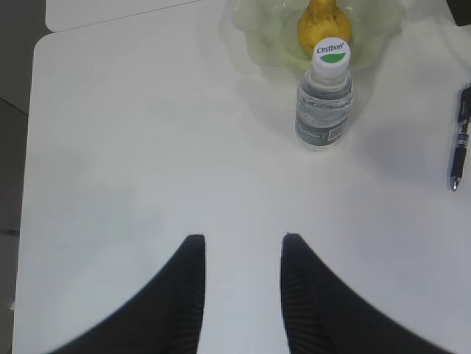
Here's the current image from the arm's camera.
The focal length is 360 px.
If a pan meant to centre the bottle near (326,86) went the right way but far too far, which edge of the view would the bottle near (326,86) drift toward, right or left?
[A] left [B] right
A
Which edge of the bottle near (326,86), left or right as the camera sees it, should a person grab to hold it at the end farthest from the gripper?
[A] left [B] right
B
